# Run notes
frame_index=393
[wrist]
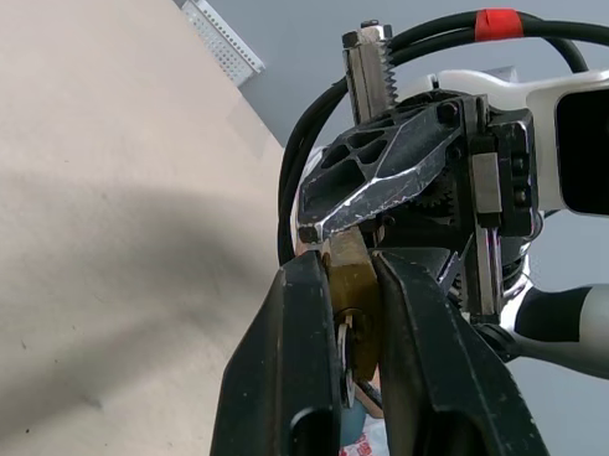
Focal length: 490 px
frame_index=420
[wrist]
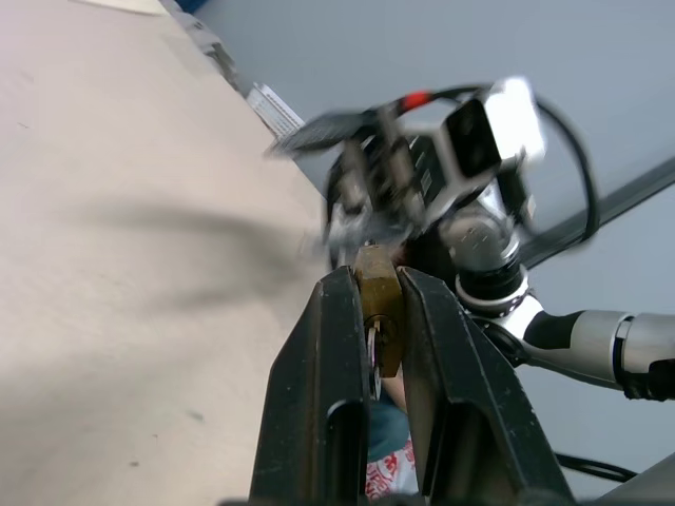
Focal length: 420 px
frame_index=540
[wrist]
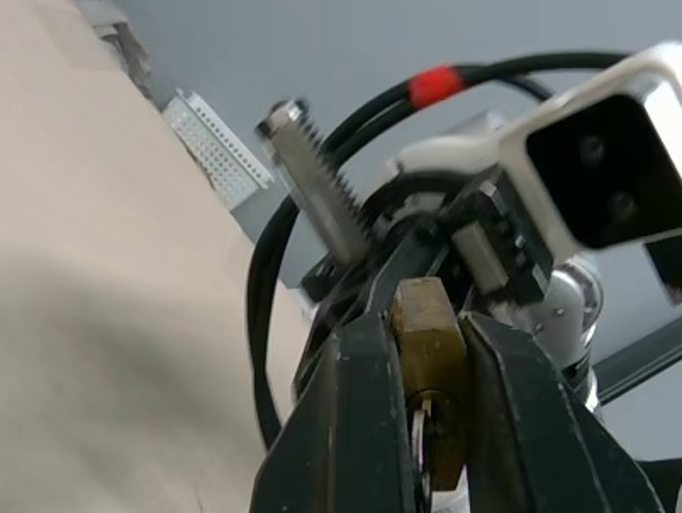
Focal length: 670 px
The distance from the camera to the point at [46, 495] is 23.2 cm.
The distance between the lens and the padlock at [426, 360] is 9.0 cm.
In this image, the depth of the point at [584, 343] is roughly 30.2 cm.
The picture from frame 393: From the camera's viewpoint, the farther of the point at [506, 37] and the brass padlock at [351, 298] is the point at [506, 37].
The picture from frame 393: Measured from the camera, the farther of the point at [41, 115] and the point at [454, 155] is the point at [41, 115].
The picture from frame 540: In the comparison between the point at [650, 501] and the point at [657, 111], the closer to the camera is the point at [650, 501].
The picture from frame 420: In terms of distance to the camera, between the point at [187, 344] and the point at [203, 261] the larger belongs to the point at [203, 261].
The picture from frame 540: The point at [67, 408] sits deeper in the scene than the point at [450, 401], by 18.1 cm.
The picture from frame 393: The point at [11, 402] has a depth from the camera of 15.4 cm.
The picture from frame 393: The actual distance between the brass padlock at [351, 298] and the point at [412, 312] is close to 1.7 cm.
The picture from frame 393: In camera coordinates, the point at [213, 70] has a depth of 57.9 cm.
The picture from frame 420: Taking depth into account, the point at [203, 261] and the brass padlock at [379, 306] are 23.7 cm apart.
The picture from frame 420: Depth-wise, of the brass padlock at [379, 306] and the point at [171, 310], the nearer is the brass padlock at [379, 306].
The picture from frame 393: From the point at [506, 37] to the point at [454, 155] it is 5.1 cm.
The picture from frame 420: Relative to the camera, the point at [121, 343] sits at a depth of 20.3 cm.
